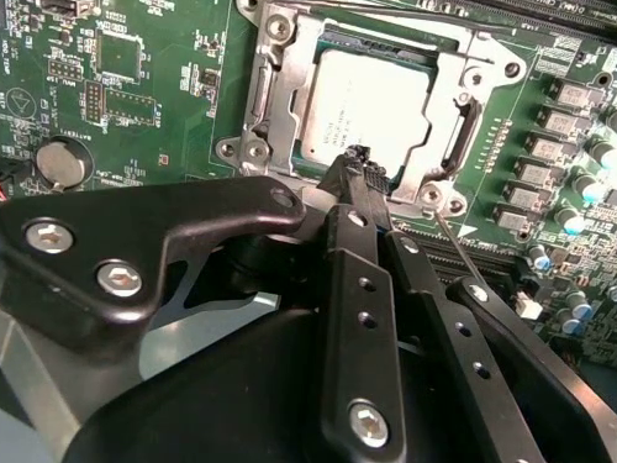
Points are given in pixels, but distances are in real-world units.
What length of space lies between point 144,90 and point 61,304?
0.137 m

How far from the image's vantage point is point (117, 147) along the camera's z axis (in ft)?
0.653

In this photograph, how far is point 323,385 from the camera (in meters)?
0.069

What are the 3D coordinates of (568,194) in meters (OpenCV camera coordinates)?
(0.102, -0.015, 0.189)

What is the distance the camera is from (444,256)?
0.207m

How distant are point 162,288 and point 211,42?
12.5cm

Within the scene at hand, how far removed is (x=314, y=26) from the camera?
161mm

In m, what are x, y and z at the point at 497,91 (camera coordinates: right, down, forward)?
(0.068, -0.050, 0.172)

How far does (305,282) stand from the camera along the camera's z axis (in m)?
0.109

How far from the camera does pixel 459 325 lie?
0.316 ft

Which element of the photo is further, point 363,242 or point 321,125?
point 321,125

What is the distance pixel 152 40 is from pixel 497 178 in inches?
5.53

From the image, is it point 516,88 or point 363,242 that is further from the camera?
point 516,88

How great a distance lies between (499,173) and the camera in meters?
0.188

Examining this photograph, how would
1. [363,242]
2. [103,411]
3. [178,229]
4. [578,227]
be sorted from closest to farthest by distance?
1. [103,411]
2. [178,229]
3. [363,242]
4. [578,227]

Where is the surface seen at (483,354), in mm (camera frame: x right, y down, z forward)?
(32, 22, 89)

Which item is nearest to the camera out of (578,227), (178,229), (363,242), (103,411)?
(103,411)

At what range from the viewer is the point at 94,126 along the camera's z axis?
0.640 ft

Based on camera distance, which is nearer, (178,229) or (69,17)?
(178,229)

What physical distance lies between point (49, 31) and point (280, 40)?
3.45 inches

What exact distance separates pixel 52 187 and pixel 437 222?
165 mm

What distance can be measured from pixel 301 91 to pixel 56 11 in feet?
0.285

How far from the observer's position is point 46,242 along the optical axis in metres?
0.072
